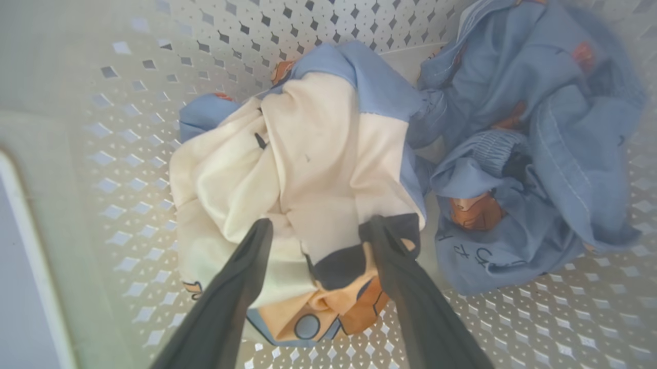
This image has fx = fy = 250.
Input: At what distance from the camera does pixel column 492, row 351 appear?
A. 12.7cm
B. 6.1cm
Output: A
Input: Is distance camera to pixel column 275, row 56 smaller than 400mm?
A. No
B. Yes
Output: B
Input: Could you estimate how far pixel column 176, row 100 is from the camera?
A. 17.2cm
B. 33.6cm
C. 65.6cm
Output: A
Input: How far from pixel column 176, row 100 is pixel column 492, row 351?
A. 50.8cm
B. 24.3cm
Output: B
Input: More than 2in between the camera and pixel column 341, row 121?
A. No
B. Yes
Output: B
